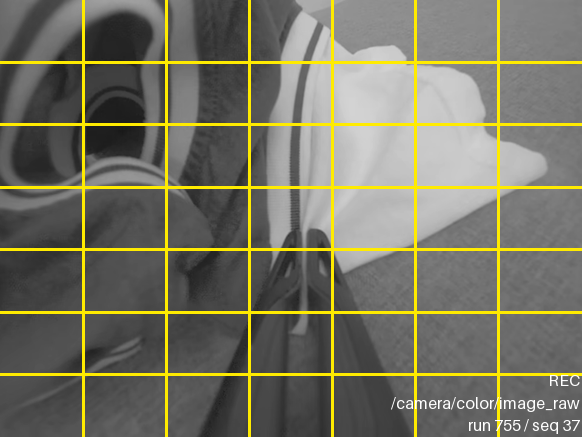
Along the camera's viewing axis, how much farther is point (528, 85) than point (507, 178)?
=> About 0.036 m
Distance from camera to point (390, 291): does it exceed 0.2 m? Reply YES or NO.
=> NO
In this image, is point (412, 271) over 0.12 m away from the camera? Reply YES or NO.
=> NO
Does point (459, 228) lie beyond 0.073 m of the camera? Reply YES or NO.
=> YES
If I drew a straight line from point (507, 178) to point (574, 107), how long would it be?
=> About 0.072 m
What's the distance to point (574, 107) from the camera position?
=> About 0.137 m
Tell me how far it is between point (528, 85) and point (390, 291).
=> About 0.146 m
